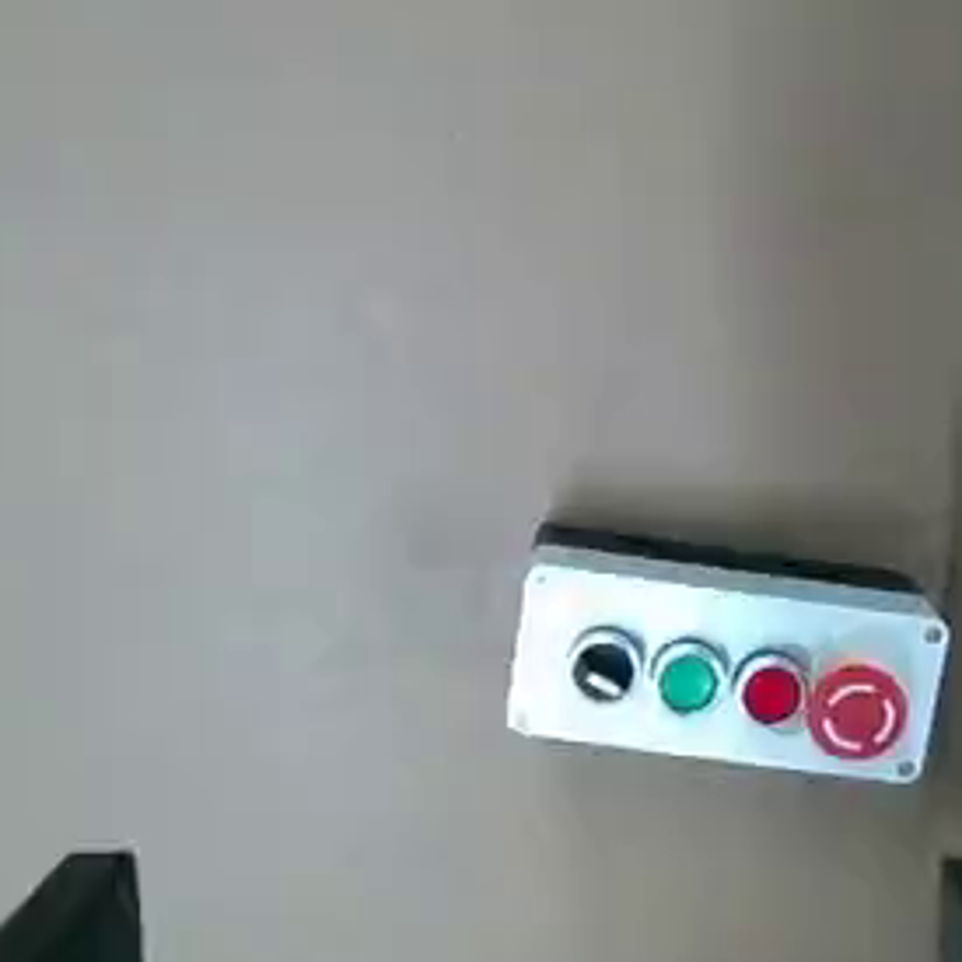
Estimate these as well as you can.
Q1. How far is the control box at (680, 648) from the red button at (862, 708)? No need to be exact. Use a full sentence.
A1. The Euclidean distance from the control box at (680, 648) to the red button at (862, 708) measures 7 cm.

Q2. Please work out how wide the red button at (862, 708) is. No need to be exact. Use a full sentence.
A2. The red button at (862, 708) is roughly 4 cm across.

